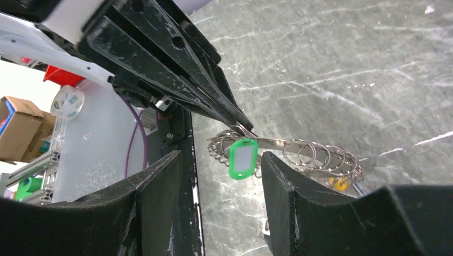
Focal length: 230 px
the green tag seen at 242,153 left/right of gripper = right
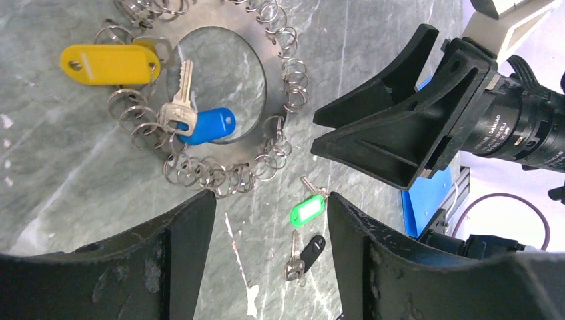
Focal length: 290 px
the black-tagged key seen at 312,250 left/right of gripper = right
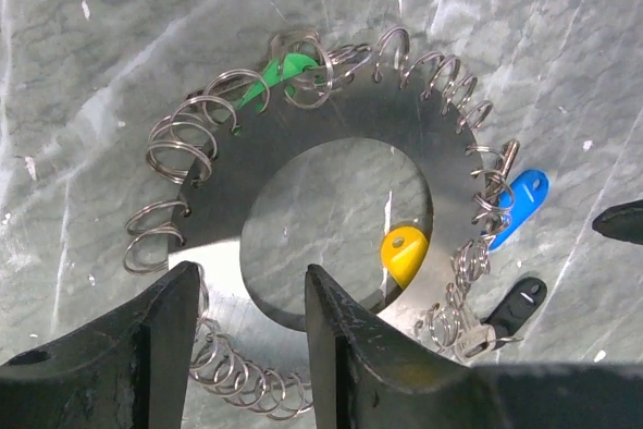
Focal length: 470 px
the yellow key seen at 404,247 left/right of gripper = right
